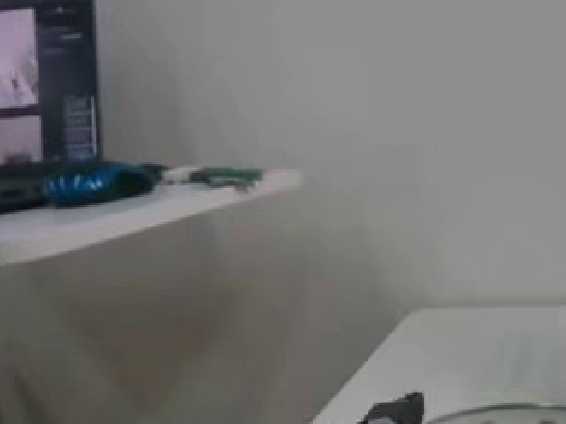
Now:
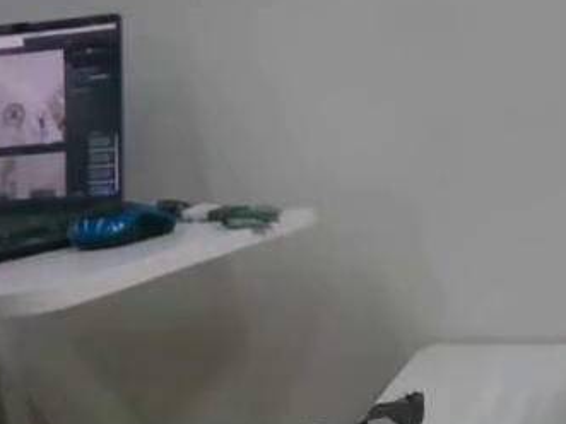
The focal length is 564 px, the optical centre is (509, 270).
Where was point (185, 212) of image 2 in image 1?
[166, 174]
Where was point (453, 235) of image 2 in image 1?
[441, 196]
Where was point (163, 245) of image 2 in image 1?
[143, 202]
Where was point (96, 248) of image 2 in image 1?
[73, 205]
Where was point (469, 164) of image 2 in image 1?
[455, 124]
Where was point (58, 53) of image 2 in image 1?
[29, 13]
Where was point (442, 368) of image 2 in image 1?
[431, 335]
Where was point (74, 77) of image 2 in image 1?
[46, 37]
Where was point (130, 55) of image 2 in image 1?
[104, 15]
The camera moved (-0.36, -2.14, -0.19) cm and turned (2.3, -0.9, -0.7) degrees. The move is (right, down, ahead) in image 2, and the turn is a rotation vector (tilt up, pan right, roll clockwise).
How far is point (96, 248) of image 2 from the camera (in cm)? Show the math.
In image 1: (73, 205)
Lens distortion: too large to triangulate
Estimated depth ≈ 48.6 cm
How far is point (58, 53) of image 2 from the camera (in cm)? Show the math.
In image 1: (29, 13)
Lens distortion: too large to triangulate
Estimated depth ≈ 70.6 cm
